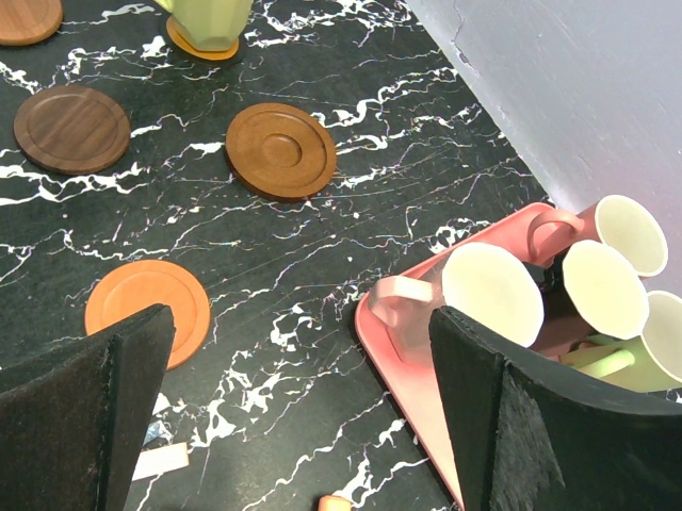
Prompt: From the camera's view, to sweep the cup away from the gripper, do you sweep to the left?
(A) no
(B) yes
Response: A

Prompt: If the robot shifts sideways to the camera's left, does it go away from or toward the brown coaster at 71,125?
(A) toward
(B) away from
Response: A

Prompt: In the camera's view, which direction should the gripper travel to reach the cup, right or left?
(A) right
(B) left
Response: A

